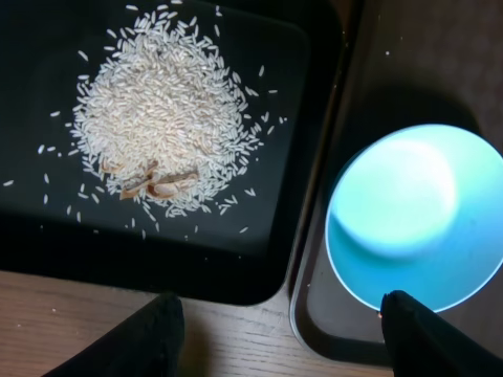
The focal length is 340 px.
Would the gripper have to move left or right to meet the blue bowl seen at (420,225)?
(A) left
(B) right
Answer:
B
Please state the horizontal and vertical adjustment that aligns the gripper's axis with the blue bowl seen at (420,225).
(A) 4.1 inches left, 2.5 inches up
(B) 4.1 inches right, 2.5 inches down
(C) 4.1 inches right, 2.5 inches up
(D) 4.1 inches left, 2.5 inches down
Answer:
B
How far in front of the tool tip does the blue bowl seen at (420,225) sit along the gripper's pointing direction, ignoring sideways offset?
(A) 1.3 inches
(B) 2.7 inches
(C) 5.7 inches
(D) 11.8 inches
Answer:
C
